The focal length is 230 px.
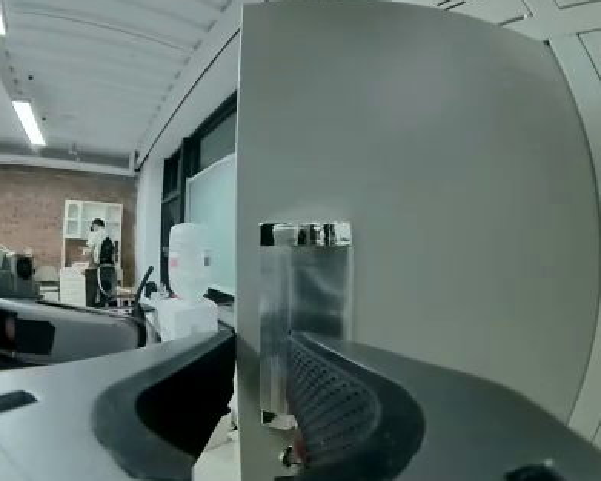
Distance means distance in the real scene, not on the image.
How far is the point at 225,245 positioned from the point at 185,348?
6.688 feet

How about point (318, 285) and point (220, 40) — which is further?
point (220, 40)

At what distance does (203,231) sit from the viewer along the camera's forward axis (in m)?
1.363

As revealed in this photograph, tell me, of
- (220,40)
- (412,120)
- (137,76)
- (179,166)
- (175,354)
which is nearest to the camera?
(175,354)

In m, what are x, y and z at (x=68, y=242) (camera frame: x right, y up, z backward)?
(-3.929, -0.112, -2.805)

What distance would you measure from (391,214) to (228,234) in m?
1.982

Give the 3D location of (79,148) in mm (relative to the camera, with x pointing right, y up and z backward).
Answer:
(-3775, 1553, -2714)

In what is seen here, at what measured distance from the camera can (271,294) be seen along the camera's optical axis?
0.376 feet

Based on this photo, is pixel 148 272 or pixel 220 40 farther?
pixel 148 272

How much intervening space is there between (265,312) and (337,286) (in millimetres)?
38

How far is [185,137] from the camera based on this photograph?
105.84 inches

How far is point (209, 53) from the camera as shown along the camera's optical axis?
1.463m

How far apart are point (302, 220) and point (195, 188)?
9.247 feet

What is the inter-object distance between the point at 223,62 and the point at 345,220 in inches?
82.45

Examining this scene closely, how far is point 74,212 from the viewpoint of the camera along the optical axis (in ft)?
9.375

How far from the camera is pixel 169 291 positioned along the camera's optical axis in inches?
116.81

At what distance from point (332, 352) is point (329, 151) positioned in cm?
9.8

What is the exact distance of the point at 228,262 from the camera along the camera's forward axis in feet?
6.474

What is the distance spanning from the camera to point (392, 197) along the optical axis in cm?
11.5

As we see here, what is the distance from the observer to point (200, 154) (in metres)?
2.651

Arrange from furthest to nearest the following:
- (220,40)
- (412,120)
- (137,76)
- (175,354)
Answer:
(137,76), (220,40), (412,120), (175,354)

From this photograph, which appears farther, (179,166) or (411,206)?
(179,166)

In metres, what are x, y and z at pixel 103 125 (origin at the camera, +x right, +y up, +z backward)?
(-2.749, 1.617, -2.325)
